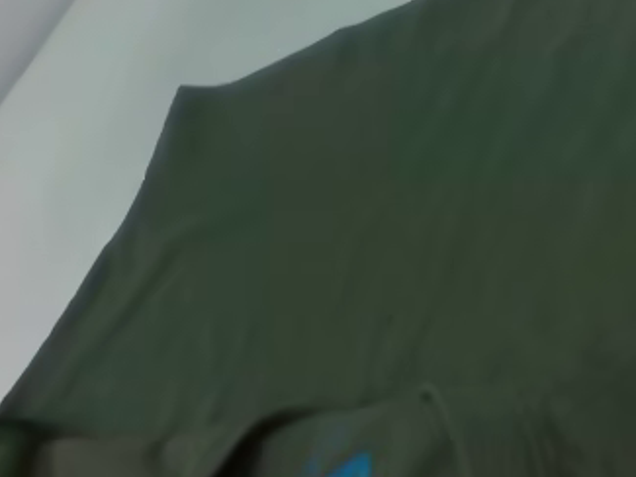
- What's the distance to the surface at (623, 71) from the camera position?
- Approx. 46.8 centimetres
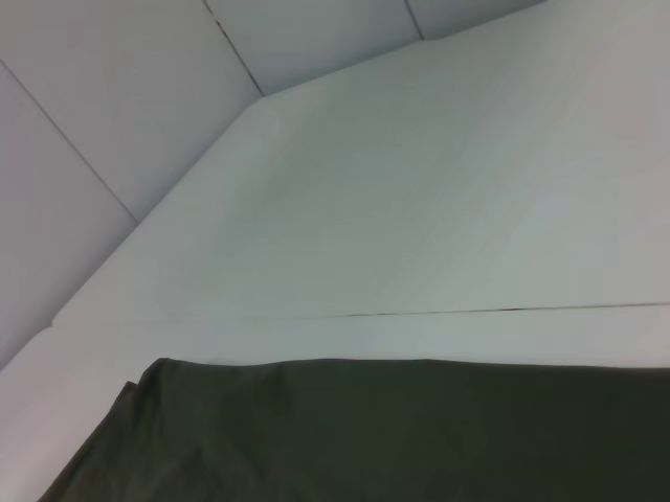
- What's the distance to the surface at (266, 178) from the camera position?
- Approx. 90.2 centimetres
